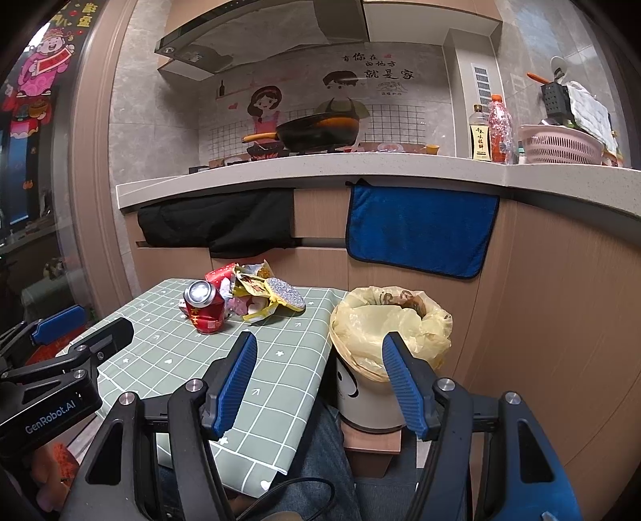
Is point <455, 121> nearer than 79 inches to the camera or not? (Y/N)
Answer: Y
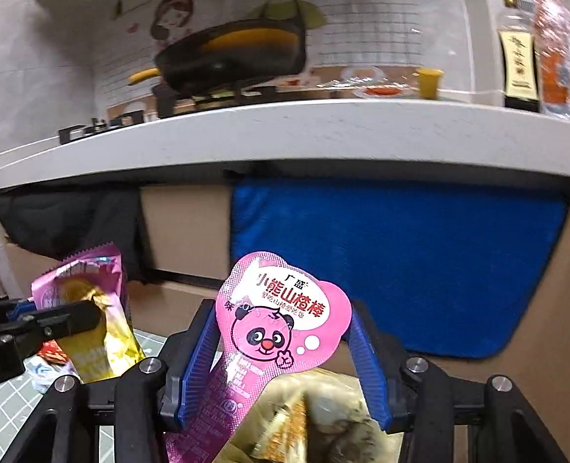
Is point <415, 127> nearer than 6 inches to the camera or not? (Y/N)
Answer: N
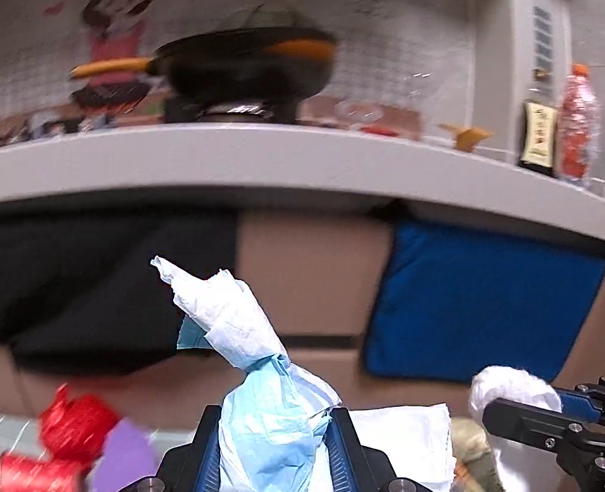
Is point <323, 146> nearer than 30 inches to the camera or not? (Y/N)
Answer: Y
